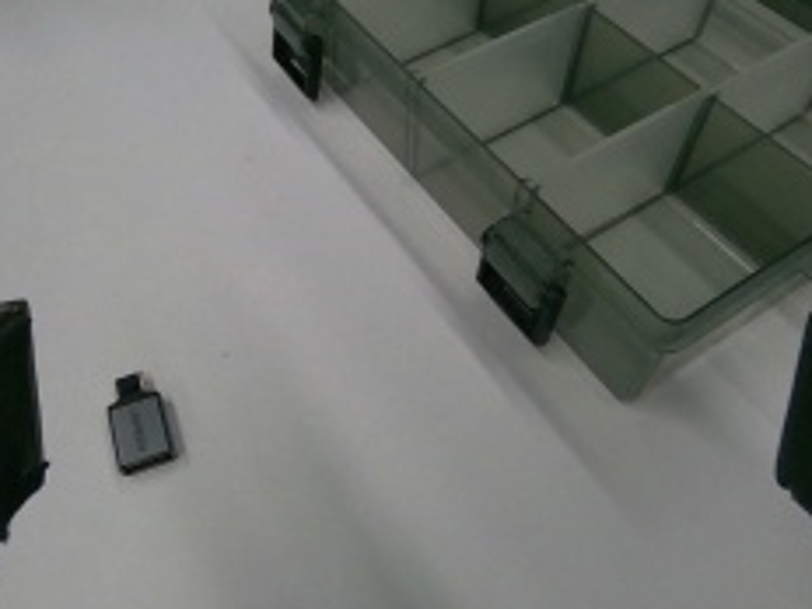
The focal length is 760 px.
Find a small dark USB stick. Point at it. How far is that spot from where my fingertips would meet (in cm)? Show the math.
Where the fingertips would meet: at (391, 313), depth ≈ 11.2 cm
Small dark USB stick: at (138, 414), depth ≈ 19.7 cm
Forward = object depth − fingertip depth = 19.7 − 11.2 = 8.5 cm
Right of the fingertips ≈ -5.9 cm
Down from the fingertips ≈ 3.1 cm
Distance = √(forward² + right² + down²) = √(8.5² + (-5.9)² + 3.1²) = 10.8 cm
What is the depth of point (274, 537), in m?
0.183
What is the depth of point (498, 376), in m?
0.204
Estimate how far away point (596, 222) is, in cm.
22.4
